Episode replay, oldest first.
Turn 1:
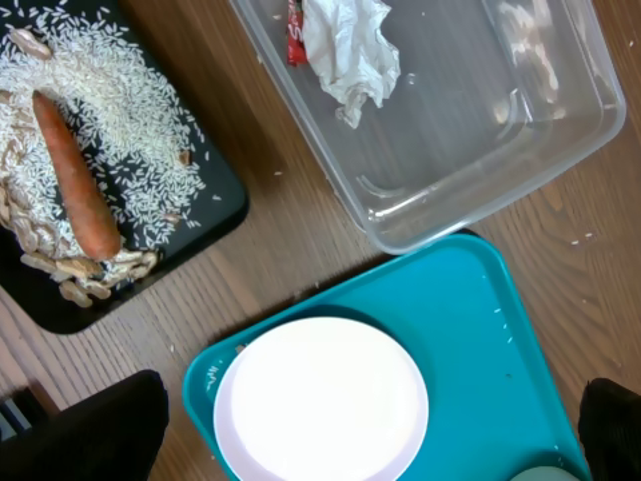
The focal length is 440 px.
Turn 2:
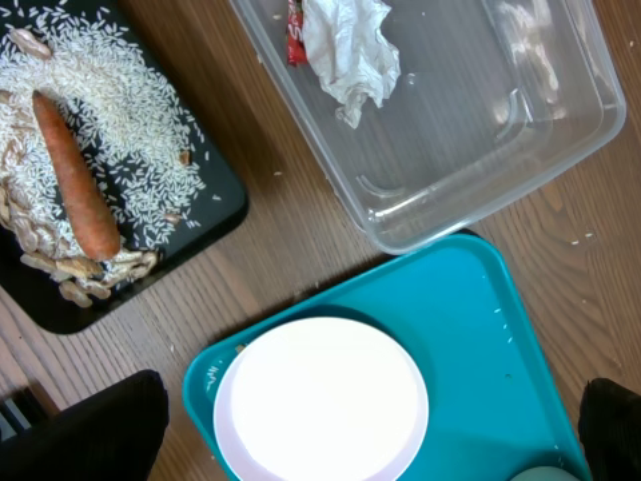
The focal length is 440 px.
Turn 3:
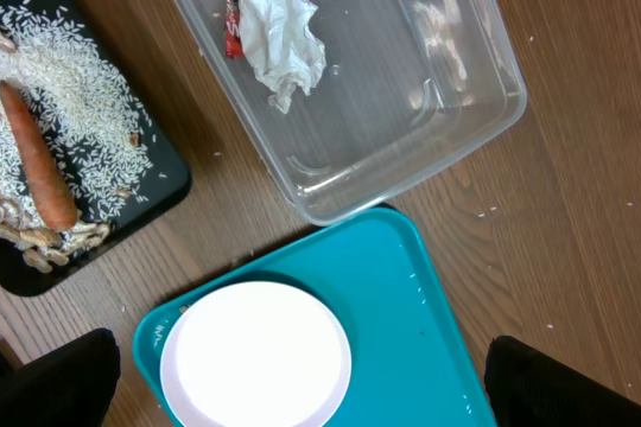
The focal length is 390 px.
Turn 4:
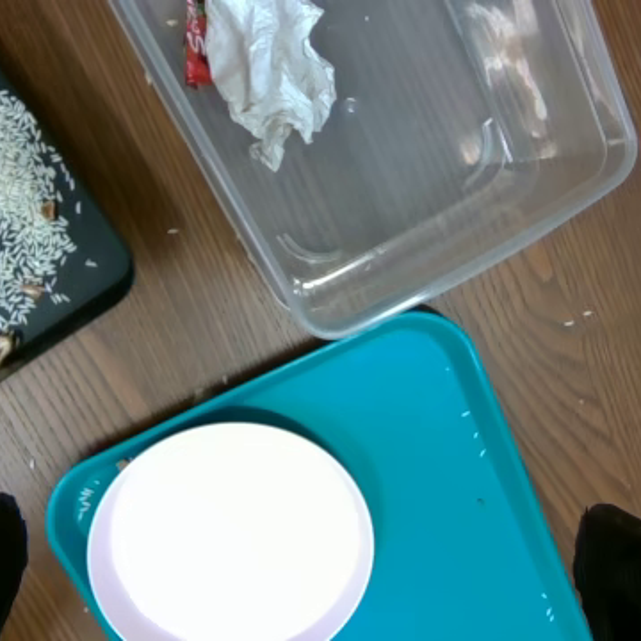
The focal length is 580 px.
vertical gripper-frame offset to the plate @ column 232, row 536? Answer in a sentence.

In end-effector coordinates, the vertical delta from the gripper's pointing axis to the plate @ column 232, row 536 is 8.8 inches down.

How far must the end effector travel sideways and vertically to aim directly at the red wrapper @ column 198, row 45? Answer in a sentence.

To center the red wrapper @ column 198, row 45 on the tool axis, the gripper moves 2.2 inches left and 2.8 inches up.

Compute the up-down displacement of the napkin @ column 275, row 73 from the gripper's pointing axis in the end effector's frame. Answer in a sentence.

From the hand camera's perspective, the napkin @ column 275, row 73 is offset from the gripper centerline by 2.2 inches up.

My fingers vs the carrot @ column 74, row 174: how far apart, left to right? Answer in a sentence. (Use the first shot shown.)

To be in line with the carrot @ column 74, row 174, the fingertips should slide 8.7 inches left.

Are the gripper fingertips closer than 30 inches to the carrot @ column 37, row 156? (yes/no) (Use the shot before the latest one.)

Yes

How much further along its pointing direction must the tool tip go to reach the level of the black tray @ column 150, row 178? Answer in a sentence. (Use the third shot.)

Along the gripper's pointing direction, the black tray @ column 150, row 178 lies ahead of the fingertips by 9.9 inches.

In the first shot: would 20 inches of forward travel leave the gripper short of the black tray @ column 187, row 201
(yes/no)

No

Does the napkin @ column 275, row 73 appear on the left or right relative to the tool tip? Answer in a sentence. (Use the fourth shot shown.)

In the photo, the napkin @ column 275, row 73 is found to the left of the gripper.

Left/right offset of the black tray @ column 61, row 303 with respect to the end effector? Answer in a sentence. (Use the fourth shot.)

I need to move sideways to line up with the black tray @ column 61, row 303, and the move is 5.7 inches left.

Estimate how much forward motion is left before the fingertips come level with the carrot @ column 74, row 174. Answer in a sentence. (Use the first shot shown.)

Measured along the approach axis, the fingertips are short of the carrot @ column 74, row 174 by 9.2 inches.

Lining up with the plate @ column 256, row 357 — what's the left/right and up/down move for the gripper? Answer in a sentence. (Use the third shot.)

Before approaching the plate @ column 256, row 357, the arm must first move 1.9 inches left and 8.8 inches down.

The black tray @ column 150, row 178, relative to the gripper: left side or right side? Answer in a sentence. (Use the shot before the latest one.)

Measured against the claw, the black tray @ column 150, row 178 lies left.

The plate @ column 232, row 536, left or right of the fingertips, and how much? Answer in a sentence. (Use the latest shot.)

The TCP must translate sideways to align with the plate @ column 232, row 536, by 1.9 inches left.

